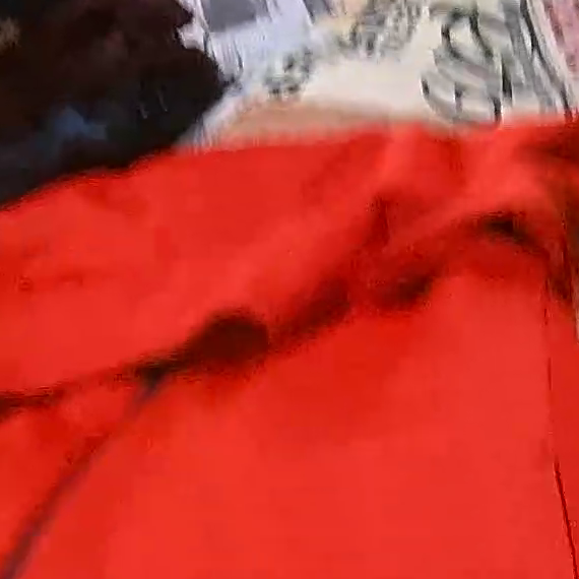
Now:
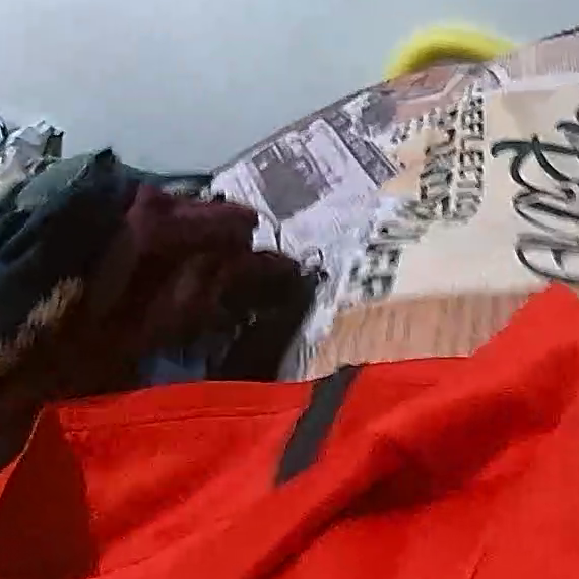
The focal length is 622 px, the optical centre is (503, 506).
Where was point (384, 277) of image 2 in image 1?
[294, 88]
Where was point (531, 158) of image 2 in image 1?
[464, 24]
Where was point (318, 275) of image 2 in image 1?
[231, 82]
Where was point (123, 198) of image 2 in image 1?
out of view
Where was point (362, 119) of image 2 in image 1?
out of view
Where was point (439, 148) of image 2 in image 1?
out of view
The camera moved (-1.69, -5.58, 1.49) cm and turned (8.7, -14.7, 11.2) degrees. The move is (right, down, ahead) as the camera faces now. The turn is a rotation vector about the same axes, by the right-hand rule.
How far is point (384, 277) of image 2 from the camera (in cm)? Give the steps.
Same point in image 1: (294, 88)
Lens distortion: too large to triangulate
Estimated depth ≈ 40.1 cm
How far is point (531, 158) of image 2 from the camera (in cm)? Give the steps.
Same point in image 1: (464, 24)
Lens distortion: too large to triangulate
Estimated depth ≈ 50.0 cm
